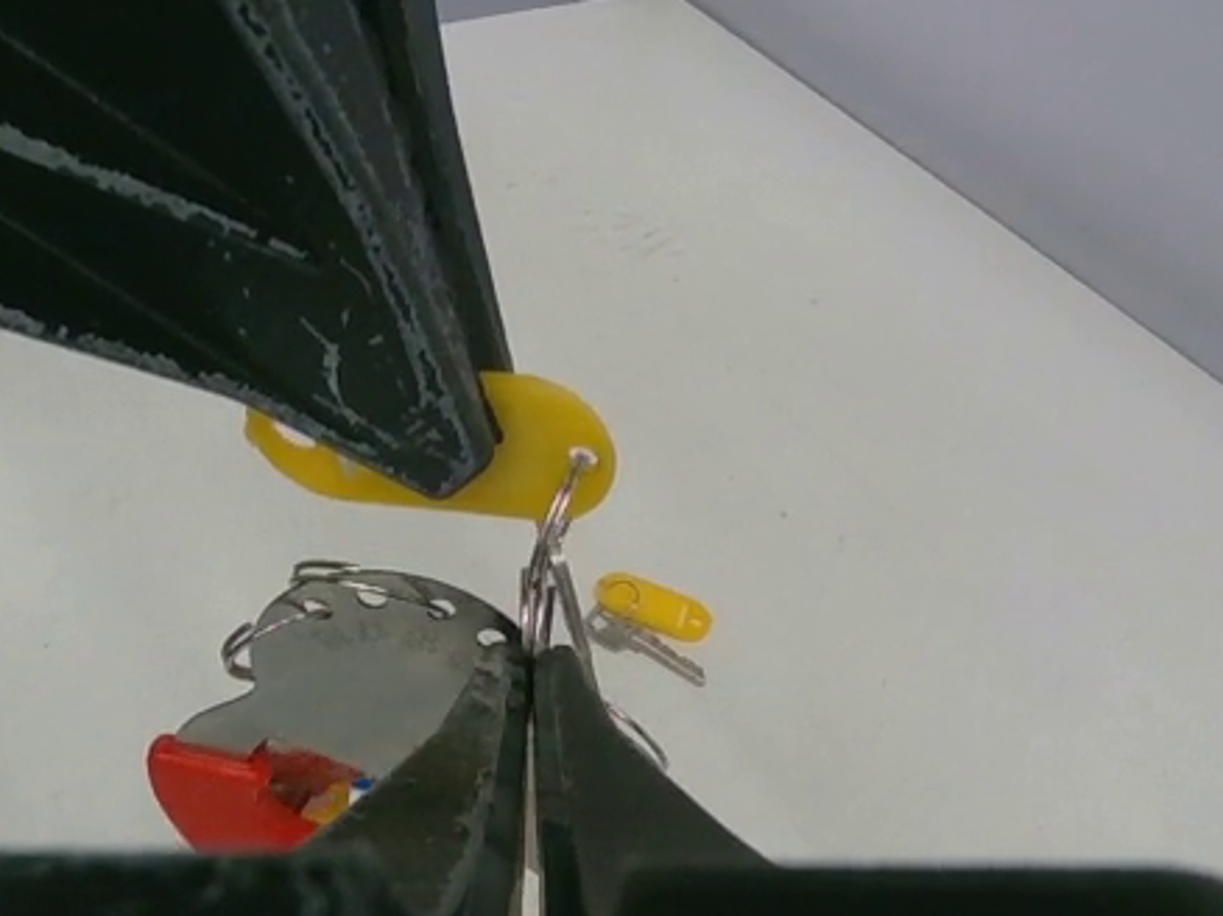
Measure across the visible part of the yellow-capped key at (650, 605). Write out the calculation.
True size ≈ 4.7 cm
Endpoints: (599, 586), (709, 627)
Size in the image = √((709 - 599)² + (627 - 586)²) = 117 px
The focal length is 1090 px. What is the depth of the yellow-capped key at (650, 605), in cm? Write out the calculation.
Depth = focal length · true size / size in the image = 1090 · 4.7 / 117 = 43.8 cm
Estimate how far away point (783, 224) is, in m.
0.644
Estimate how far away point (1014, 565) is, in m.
0.490
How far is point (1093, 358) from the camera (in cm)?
60.3
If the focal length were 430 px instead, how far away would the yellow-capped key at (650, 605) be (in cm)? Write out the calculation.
Depth = focal length · true size / size in the image = 430 · 4.7 / 117 = 17.3 cm
